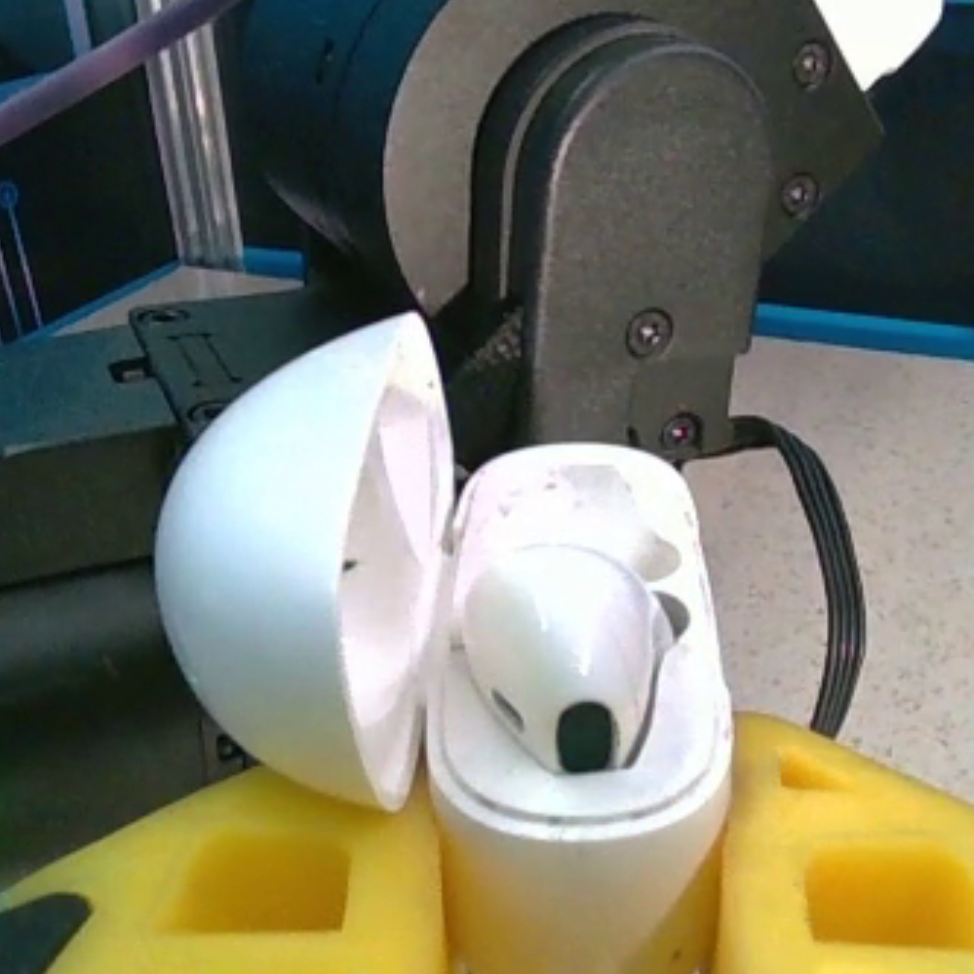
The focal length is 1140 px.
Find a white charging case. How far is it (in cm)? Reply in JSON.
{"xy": [320, 548], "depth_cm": 6.4}
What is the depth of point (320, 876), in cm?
6.8
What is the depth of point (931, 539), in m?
0.51
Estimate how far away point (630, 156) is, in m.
0.12
